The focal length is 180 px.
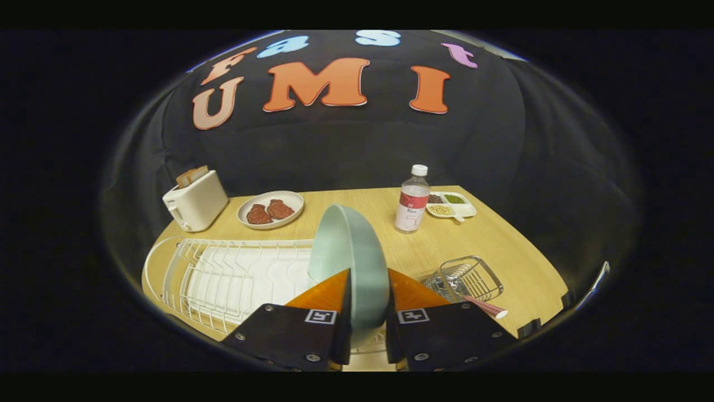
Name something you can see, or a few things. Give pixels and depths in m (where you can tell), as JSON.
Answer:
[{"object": "white wire dish rack", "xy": [222, 279]}, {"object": "clear plastic bottle", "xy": [413, 200]}, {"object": "white divided tray", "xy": [453, 205], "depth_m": 0.479}, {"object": "round white dish", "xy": [271, 210], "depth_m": 0.448}, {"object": "pale green plate", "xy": [351, 262]}, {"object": "small wire basket", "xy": [469, 278]}]

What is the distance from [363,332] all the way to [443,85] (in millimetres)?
710

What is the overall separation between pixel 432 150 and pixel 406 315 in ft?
2.04

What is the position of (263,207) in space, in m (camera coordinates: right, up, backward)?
(-0.273, 0.001, -0.456)

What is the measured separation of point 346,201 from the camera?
1.725 feet

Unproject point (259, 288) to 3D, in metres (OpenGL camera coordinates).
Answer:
(-0.174, -0.157, -0.249)

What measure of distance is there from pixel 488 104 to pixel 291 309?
2.719ft

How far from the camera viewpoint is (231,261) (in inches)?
11.44

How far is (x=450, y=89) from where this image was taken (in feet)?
1.44

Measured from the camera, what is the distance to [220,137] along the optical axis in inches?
18.07

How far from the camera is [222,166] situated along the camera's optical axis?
0.53 meters

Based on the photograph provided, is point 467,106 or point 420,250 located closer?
point 420,250

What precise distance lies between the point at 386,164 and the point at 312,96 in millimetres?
356

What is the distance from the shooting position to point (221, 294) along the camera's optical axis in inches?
8.54

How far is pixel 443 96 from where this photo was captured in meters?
0.46

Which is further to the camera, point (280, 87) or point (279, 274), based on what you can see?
point (280, 87)

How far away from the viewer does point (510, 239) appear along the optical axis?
1.175ft
